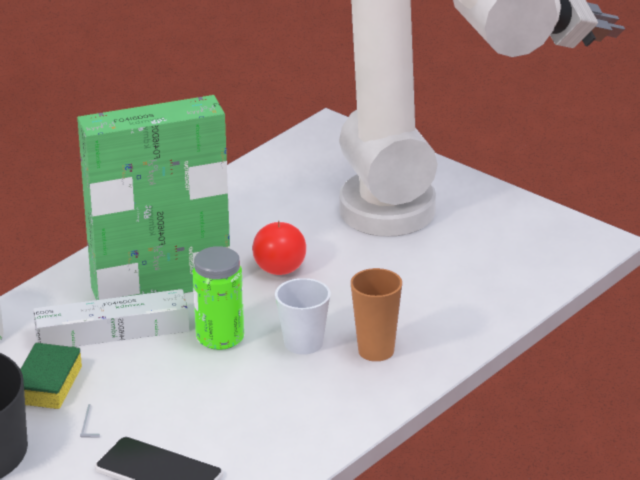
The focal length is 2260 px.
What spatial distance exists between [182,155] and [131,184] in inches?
3.00

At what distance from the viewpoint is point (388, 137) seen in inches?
121.83

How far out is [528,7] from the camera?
2.959 m

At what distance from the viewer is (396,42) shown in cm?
302.0

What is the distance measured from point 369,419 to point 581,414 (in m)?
1.600

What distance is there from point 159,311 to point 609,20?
2.532ft

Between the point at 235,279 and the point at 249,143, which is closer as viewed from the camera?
the point at 235,279

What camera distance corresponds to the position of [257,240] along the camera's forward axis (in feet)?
10.012

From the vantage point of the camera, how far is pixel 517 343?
2.945 metres

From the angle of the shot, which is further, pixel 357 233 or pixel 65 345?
pixel 357 233

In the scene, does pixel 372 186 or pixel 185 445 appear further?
pixel 372 186

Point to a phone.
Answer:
(152,463)

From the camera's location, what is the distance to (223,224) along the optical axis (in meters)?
3.003

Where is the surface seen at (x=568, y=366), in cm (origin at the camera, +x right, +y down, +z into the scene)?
(49.2, 25.1, 446.8)

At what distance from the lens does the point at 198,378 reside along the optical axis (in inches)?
113.32

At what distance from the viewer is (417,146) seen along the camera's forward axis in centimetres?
309.9

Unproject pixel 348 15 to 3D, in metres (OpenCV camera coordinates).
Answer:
(0.073, -0.574, 5.767)

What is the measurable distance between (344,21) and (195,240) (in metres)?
2.801
